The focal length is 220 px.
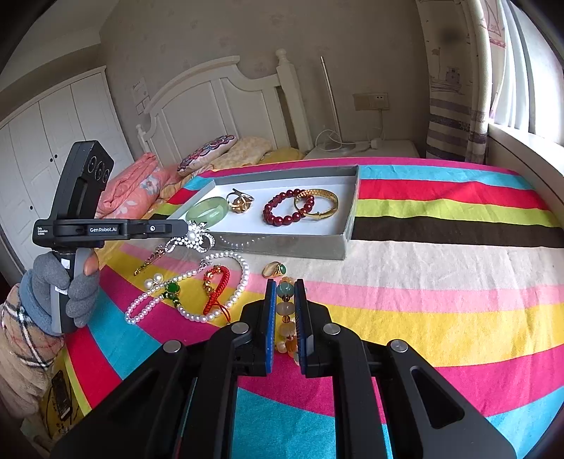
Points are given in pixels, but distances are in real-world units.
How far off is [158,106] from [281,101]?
3.422 feet

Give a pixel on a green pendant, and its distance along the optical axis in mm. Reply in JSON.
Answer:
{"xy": [172, 290], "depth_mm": 223}

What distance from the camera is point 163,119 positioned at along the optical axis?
1.350 metres

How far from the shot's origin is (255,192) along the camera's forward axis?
38.6cm

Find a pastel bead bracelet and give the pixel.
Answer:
(286, 311)

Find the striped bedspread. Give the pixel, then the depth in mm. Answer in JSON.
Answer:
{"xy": [441, 254], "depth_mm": 174}

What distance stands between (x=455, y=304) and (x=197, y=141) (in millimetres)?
1618

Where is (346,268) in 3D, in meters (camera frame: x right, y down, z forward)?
(0.060, 0.033, 0.199)

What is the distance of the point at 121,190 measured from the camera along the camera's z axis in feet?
2.941

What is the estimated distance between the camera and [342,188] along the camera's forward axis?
320mm

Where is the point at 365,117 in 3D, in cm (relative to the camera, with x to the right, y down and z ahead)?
(40.4, -57.8, 91.5)

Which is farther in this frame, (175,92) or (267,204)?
(175,92)

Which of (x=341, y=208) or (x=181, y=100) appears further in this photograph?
(x=181, y=100)

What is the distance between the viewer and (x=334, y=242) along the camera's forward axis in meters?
0.196

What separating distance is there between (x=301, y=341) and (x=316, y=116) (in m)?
1.160

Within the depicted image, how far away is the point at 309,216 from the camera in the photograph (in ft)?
0.877

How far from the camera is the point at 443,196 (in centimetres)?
24.3

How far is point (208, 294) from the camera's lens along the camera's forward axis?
0.211 m

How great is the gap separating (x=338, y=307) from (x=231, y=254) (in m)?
0.145

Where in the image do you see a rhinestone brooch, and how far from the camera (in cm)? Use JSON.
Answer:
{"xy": [192, 238], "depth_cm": 22.1}

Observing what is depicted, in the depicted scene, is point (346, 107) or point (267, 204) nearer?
point (267, 204)
